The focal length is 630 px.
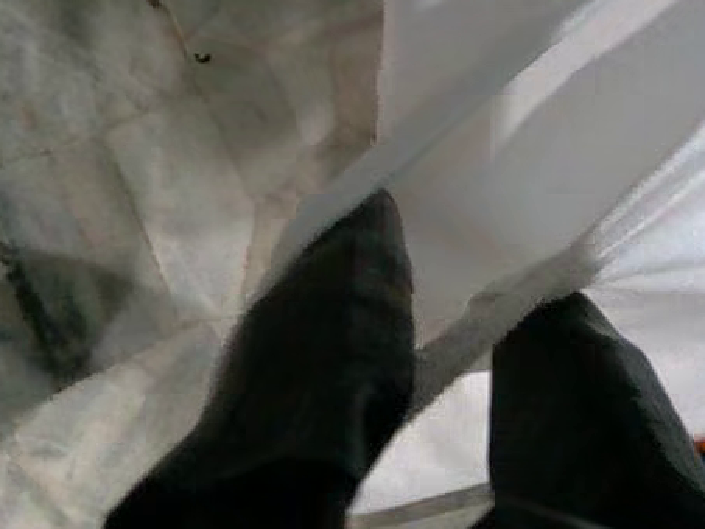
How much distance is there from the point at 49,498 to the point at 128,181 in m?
0.35

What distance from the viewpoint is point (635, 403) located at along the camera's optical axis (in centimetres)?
6.4

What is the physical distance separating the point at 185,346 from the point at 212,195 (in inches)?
7.43

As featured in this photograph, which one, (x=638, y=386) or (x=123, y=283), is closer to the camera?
(x=638, y=386)

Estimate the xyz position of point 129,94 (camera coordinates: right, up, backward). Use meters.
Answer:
(-0.268, 0.206, -0.776)

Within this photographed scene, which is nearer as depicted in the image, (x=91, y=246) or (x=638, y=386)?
(x=638, y=386)

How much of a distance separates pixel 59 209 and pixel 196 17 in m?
0.30

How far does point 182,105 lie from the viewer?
800 mm

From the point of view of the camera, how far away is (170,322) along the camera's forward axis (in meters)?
0.73

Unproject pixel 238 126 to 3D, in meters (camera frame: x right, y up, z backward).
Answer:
(-0.147, 0.180, -0.829)

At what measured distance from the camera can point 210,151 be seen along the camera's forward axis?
805 millimetres

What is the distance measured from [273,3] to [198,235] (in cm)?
32.1

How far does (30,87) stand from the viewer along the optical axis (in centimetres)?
72.3

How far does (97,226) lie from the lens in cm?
71.9

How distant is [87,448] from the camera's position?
67.4 cm

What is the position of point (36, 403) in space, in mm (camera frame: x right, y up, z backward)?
(-322, -142, -663)

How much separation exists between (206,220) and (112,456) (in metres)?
0.28

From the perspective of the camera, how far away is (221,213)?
788mm

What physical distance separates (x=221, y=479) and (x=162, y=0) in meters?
0.85

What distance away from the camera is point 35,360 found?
0.67m

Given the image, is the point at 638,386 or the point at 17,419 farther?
the point at 17,419
